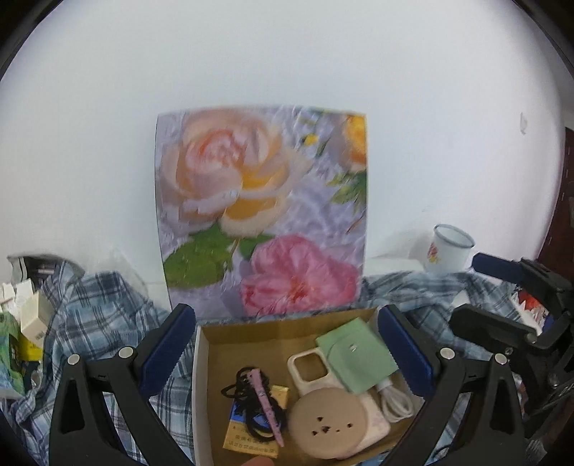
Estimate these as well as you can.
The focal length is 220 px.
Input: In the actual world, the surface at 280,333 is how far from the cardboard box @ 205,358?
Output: 10.2 centimetres or so.
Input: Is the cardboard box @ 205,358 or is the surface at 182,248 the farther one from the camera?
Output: The surface at 182,248, by depth.
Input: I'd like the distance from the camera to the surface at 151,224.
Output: 31.9 centimetres.
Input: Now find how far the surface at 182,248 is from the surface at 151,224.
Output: Straight line: 10.3 centimetres.
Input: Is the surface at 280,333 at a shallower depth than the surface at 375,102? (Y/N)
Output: Y.
